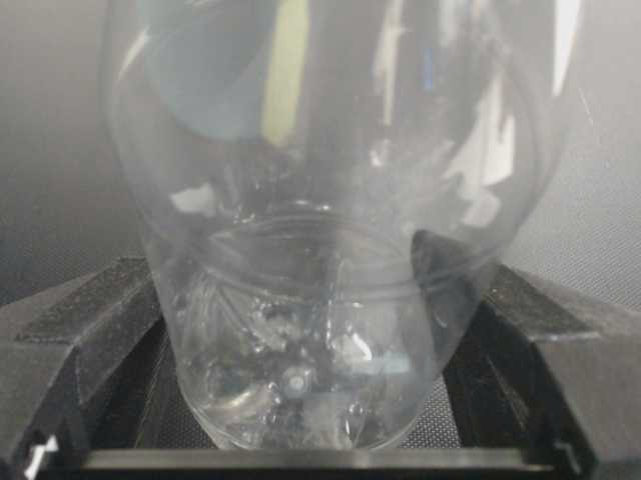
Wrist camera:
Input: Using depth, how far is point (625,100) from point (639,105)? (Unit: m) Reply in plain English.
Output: Taking depth into account, point (625,100) and point (639,105) are 0.004 m apart.
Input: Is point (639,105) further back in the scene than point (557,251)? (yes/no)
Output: Yes.
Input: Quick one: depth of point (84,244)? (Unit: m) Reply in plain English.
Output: In camera coordinates, point (84,244) has a depth of 0.140 m.
